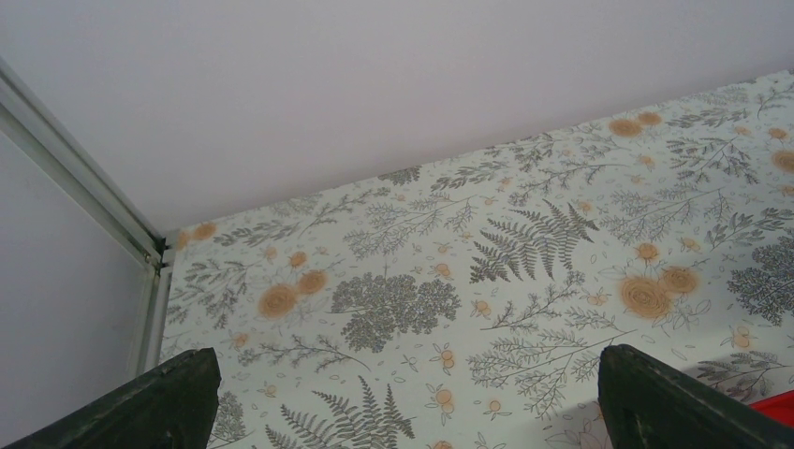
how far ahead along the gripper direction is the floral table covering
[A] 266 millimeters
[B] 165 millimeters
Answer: [A]
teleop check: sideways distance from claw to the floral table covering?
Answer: Right: 6 millimeters
